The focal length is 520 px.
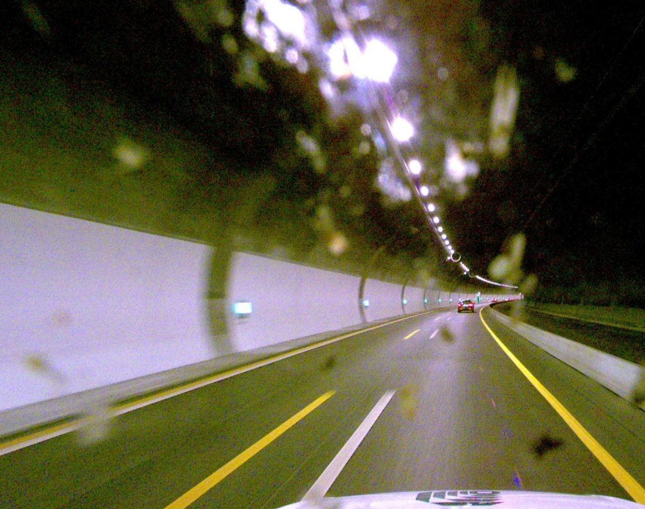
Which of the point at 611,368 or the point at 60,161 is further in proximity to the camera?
the point at 60,161

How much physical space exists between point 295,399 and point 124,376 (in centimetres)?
456

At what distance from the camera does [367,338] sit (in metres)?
20.2

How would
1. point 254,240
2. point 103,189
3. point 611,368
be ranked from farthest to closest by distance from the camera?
1. point 254,240
2. point 103,189
3. point 611,368

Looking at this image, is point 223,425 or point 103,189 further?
point 103,189

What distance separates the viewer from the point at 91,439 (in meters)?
6.41

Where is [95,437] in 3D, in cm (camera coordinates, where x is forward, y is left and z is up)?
(658, 249, -208)

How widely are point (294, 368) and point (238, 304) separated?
5451mm

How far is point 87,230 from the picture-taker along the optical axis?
10666 mm

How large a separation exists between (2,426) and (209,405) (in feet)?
7.54

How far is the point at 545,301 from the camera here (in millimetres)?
62263

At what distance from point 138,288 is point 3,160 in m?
4.16

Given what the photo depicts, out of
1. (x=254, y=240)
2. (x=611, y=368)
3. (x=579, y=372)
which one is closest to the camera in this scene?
(x=611, y=368)

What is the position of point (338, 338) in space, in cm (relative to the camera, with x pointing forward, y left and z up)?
(2063, -73, -328)

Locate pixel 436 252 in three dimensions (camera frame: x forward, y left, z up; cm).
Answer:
(5598, -1272, 30)

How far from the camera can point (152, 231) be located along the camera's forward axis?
12.4 meters

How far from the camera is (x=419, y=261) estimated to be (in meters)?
53.2

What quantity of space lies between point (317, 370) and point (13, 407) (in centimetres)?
508

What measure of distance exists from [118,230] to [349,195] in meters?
11.7

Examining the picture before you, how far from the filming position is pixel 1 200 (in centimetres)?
892

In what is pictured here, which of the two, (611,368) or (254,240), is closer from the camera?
(611,368)

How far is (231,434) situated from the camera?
246 inches

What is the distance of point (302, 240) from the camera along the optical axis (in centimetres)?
2129
